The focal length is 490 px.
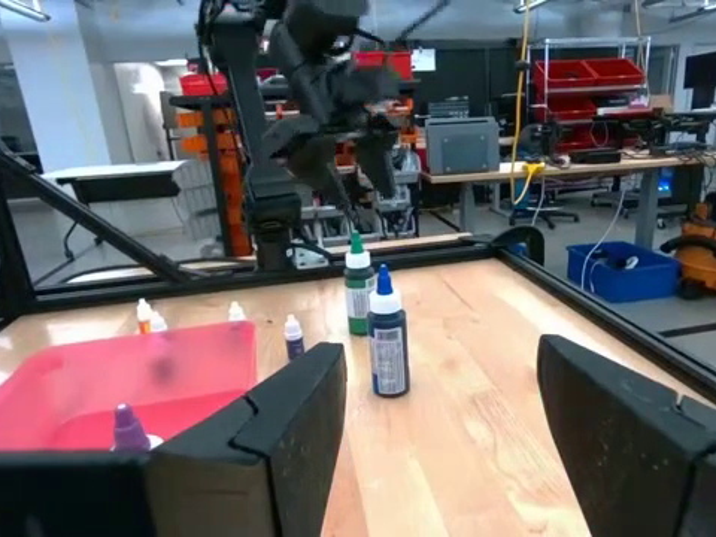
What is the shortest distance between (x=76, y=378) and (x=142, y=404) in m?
0.059

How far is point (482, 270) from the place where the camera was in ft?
2.409

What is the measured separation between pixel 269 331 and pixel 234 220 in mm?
2036

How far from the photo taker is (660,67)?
4059mm

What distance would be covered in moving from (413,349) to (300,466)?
1.499ft

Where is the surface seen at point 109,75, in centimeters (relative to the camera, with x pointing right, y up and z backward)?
(-209.5, 163.8, -426.3)

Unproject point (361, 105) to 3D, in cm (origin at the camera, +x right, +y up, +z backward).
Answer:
(0.5, 16.4, -48.9)

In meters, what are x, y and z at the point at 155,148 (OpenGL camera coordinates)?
(-1.802, 1.077, -4.489)

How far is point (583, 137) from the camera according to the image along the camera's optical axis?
9.988ft

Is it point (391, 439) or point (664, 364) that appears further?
point (664, 364)

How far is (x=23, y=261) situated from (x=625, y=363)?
0.771m

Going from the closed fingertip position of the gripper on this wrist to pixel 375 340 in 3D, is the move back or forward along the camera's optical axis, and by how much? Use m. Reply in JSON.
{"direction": "forward", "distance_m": 0.316}

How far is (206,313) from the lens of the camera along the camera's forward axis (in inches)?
26.04

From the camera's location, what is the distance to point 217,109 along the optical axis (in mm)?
2414

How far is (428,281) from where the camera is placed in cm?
71.1

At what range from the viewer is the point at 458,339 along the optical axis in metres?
0.532

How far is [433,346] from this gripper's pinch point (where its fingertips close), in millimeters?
420

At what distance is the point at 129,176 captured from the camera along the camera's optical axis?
104.55 inches

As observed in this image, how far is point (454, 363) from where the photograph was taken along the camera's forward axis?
0.483 m

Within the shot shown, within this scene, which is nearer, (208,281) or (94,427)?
(94,427)

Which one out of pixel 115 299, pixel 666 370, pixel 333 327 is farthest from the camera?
pixel 115 299

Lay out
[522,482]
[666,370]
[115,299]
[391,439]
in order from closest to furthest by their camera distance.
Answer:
[522,482], [391,439], [666,370], [115,299]

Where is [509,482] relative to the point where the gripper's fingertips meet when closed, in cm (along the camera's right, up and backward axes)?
(8.5, -12.8, -21.6)

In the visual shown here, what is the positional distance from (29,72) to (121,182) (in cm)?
233.6

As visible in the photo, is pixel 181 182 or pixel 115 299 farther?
pixel 181 182

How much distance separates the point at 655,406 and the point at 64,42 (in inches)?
199.22

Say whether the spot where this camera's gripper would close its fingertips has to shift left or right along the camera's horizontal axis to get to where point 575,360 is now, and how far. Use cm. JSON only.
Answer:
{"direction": "right", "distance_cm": 2.1}
